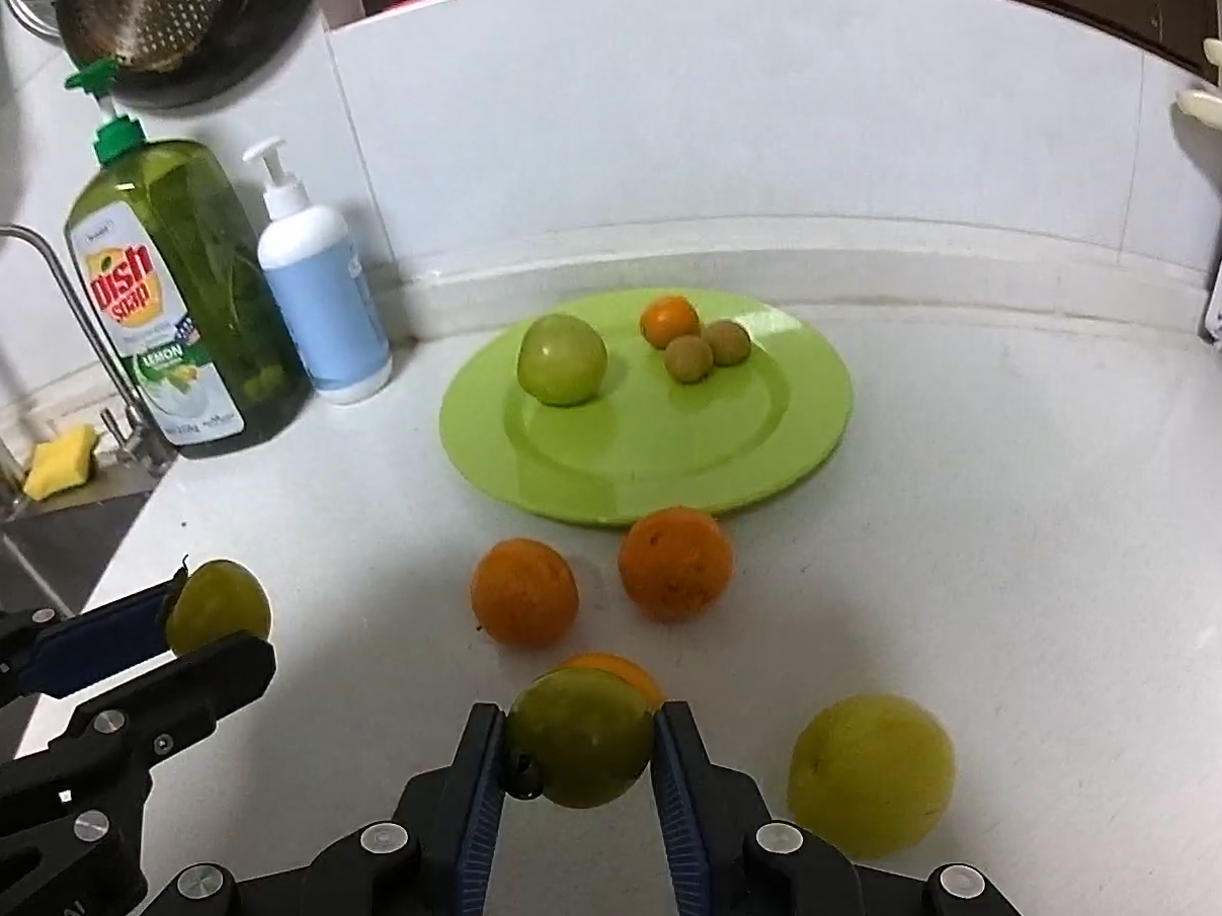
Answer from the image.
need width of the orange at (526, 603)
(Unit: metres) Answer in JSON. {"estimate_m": 0.040}
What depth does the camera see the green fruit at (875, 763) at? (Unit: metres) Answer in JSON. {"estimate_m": 0.145}
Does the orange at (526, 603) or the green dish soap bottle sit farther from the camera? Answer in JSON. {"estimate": "green dish soap bottle"}
